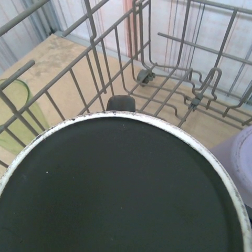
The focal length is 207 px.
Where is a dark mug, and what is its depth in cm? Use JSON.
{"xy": [113, 184], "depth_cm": 7.1}
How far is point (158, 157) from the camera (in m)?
0.074
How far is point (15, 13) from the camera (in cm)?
53.5
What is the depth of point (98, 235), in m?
0.065
